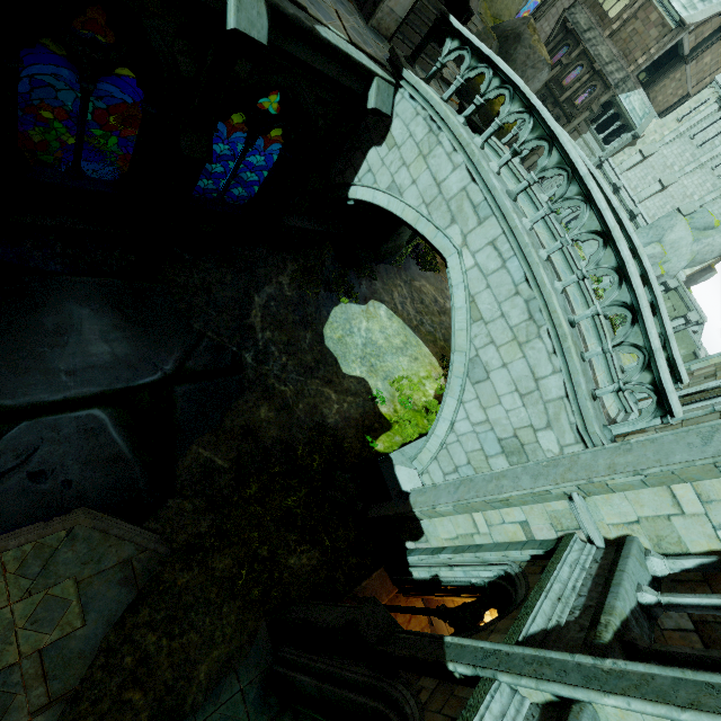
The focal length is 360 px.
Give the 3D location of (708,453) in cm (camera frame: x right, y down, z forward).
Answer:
(473, 126, 490)

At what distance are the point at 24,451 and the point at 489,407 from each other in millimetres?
8959

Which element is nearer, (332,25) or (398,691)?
(398,691)

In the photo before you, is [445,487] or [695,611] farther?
[445,487]

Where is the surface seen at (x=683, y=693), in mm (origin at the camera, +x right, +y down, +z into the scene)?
(2752, 2839, 3074)

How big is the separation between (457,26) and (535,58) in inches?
342

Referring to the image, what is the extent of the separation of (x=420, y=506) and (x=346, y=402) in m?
4.09

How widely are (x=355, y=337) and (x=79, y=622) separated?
32.4 feet

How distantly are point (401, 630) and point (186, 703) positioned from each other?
4.00 metres

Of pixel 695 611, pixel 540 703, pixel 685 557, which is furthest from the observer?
pixel 685 557

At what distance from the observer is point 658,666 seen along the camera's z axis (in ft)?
11.0

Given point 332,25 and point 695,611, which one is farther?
point 332,25

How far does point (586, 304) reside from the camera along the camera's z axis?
882 cm

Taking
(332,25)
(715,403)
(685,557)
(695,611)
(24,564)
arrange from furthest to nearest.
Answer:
(332,25) > (715,403) > (24,564) > (685,557) > (695,611)

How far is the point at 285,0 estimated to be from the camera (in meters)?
5.98

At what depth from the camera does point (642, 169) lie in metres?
34.2

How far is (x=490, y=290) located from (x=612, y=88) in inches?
1530

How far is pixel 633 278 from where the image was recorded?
18.9 feet

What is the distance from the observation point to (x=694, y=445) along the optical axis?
5.07 m

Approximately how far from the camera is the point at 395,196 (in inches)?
333

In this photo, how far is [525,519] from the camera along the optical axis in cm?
716

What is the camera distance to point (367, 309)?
14.1m

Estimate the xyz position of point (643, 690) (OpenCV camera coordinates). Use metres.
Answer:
(2.54, 2.96, 3.24)
